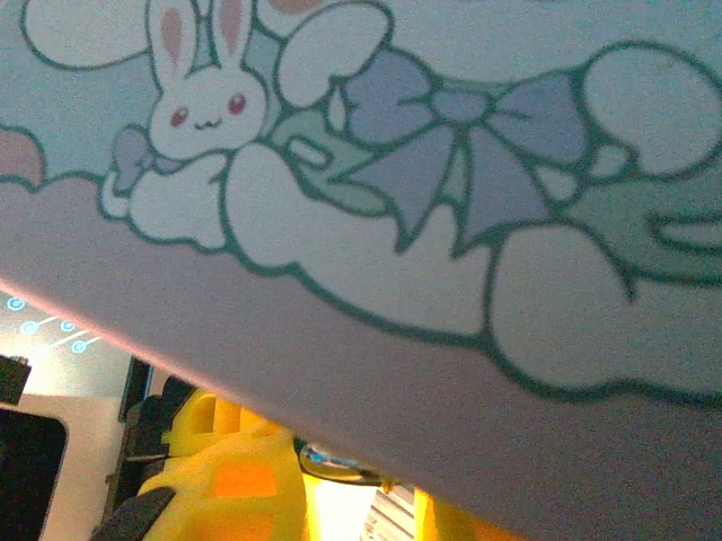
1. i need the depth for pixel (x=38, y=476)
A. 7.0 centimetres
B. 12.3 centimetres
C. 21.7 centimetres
B.
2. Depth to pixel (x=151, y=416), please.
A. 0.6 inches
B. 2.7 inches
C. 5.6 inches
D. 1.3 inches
C.
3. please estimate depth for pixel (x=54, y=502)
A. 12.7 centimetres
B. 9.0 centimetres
A.
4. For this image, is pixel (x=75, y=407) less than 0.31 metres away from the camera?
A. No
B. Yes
B.
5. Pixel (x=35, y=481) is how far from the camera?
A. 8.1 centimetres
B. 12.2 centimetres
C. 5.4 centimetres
B.
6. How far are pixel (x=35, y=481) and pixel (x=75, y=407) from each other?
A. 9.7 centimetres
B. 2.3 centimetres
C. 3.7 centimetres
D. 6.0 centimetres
B.
